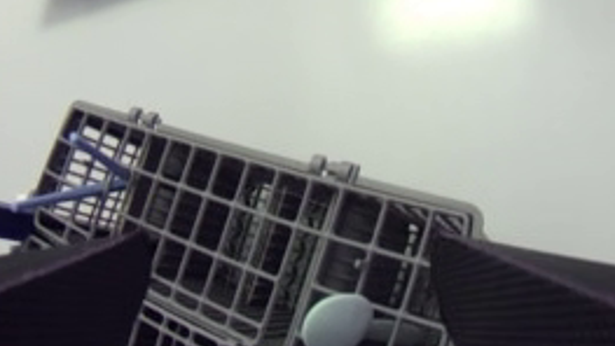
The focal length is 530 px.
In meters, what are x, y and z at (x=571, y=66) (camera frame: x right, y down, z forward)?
(0.156, -0.058, 0.280)

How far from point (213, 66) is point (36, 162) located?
0.20 meters

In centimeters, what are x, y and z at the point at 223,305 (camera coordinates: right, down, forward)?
(-3.3, 5.3, 20.6)

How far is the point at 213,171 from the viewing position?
0.22 m

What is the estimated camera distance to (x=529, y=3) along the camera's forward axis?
29.7 centimetres

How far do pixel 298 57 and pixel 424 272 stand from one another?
21.3cm

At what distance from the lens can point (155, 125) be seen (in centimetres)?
23.6

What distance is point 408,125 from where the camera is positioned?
0.32m

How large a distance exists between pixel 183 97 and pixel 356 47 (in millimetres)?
138

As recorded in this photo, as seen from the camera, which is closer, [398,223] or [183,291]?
[398,223]

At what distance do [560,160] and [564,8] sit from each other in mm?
95

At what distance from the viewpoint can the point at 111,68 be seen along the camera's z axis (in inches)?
16.92

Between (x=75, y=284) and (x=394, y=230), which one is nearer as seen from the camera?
(x=75, y=284)

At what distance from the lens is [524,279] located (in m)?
0.07

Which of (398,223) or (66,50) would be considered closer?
(398,223)

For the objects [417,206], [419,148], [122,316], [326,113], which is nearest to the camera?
[122,316]

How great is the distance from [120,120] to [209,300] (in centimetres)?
10.0

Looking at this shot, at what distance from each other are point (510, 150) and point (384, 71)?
95 millimetres

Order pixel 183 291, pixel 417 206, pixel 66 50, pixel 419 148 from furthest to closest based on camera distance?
pixel 66 50
pixel 419 148
pixel 183 291
pixel 417 206

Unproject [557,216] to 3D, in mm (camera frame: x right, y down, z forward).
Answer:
(137, 27, 269)

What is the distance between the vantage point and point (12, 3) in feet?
1.74

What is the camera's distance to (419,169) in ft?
1.00

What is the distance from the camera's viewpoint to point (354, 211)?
0.642 feet
